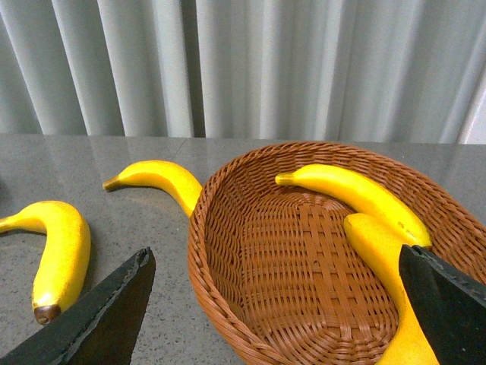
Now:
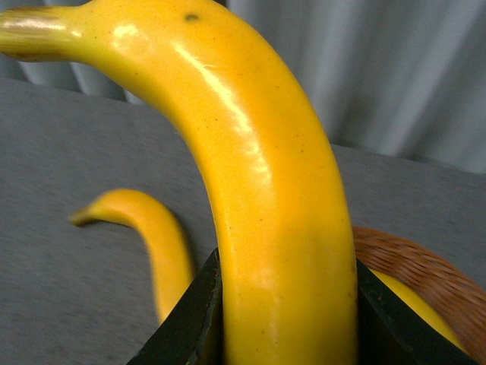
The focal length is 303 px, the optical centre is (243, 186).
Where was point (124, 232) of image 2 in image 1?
[144, 189]
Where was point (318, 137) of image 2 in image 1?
moved
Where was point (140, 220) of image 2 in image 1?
[159, 170]
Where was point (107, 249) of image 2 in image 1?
[133, 198]
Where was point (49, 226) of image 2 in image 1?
[83, 194]
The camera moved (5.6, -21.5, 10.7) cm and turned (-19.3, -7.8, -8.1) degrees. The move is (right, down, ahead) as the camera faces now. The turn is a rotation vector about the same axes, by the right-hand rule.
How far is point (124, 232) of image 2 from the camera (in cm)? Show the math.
Same point in image 1: (144, 189)
Lens distortion: small
With the camera's turn undone = (144, 189) rotated by (19.3, 7.8, 8.1) degrees = (192, 73)
Shift in y = 73 − 232 = -159 px
Pixels from centre = 73 − 186 = -113 px
Depth = (focal length × move down − pixels from centre × move ahead) ÷ shift = (303 × (-21.5) − (-113) × 10.7) ÷ (-159) = (-6514.5 − (-1209.1)) ÷ (-159) = -5305.4 ÷ (-159) = 33.4 cm
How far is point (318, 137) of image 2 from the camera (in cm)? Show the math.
Same point in image 1: it moved, so can't triangulate
Estimated depth ≈ 7.5 cm
